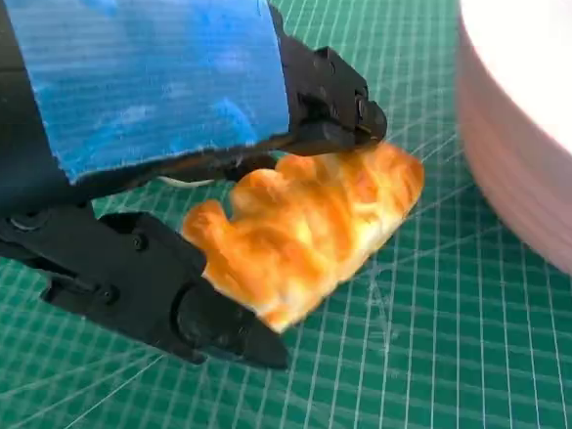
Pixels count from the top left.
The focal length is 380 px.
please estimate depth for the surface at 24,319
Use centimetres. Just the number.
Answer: 18.8
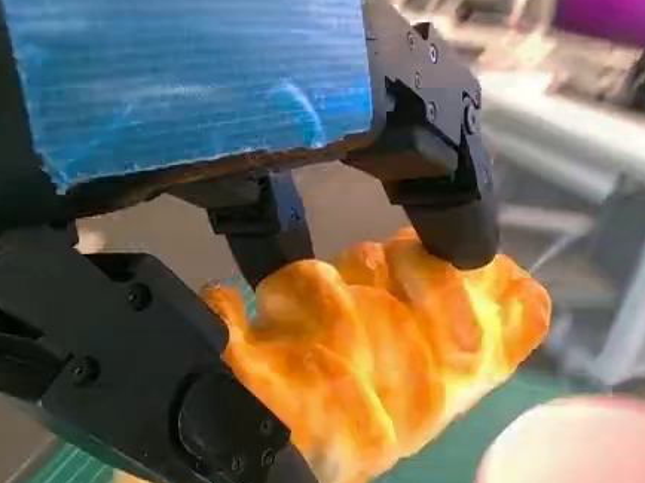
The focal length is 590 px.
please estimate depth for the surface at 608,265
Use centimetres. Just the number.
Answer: 132.3
